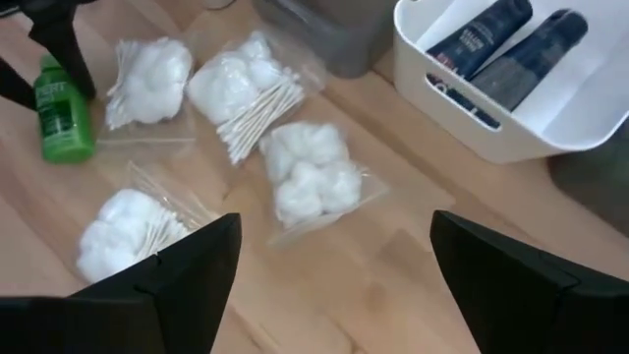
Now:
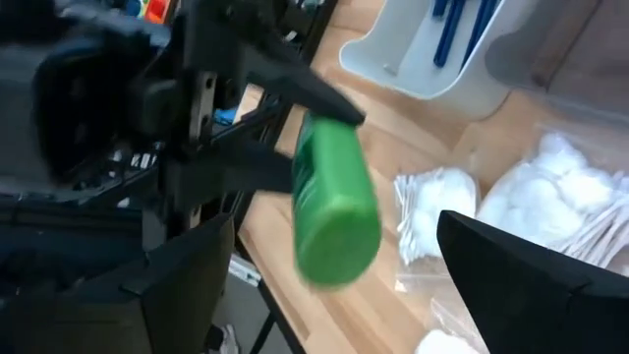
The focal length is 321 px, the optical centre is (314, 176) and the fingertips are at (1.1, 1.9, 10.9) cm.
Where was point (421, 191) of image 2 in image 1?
[140, 55]
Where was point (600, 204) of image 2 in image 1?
[270, 82]
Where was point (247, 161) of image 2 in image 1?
out of view
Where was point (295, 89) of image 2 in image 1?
out of view
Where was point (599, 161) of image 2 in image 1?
[278, 54]
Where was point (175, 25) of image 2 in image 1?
out of view
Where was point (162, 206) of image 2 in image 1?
out of view
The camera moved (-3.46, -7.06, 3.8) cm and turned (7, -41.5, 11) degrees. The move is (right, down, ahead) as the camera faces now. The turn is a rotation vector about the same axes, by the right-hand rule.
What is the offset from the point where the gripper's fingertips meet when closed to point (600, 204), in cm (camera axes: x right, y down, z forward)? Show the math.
Same point in image 1: (270, 82)
Lens distortion: small
With the camera's turn undone = (270, 82) rotated by (-7, 41.5, -11) degrees = (506, 99)
Parallax in y = 99 - 204 = -105 px
Pixels from centre = 99 - 176 = -77 px
Depth = (focal length * move down - pixels from centre * move ahead) / parallax = (321 * (-7.06) - (-77) * 3.8) / (-105) = (-2266.26 - (-292.6)) / (-105) = -1973.66 / (-105) = 18.8 cm
Right of the camera ~ 17.0 cm
Down from the camera ~ 1.6 cm
From the fingertips = (right, down, depth) - fingertips = (17.0, 1.6, 18.8) - (1.1, 1.9, 10.9) = (15.9, -0.3, 7.9) cm
Between the fingers? no
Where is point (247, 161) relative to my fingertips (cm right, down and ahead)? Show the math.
Same point in image 1: out of view, so can't triangulate
Depth ~ 16.0 cm
Right of the camera = (x - centre x) * depth / focal length = (247 - 314) * 16.0 / 321 = -3.3 cm
Down from the camera = (y - centre y) * depth / focal length = (161 - 176) * 16.0 / 321 = -0.7 cm
From the fingertips = (right, down, depth) - fingertips = (-3.3, -0.7, 16.0) - (1.1, 1.9, 10.9) = (-4.4, -2.6, 5.1) cm
Between the fingers? no
